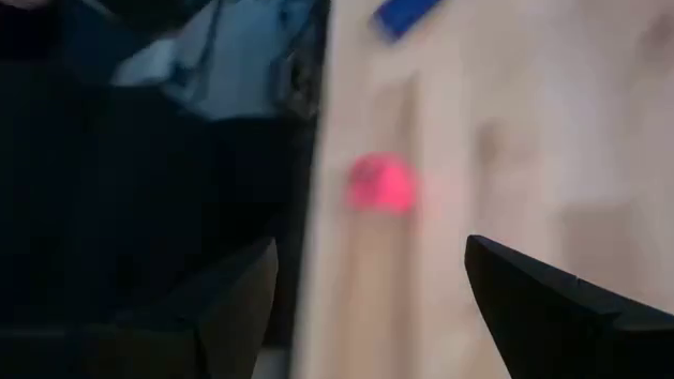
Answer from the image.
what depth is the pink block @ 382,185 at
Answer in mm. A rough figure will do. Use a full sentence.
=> Along the camera's viewing axis, the pink block @ 382,185 is 232 millimeters out.
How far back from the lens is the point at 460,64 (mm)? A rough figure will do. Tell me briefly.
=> The camera depth at the point at 460,64 is 272 millimeters.
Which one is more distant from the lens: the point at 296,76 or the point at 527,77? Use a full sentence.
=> Comparing the point at 527,77 and the point at 296,76, the more distant object is the point at 296,76.
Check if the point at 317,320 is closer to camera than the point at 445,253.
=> No.
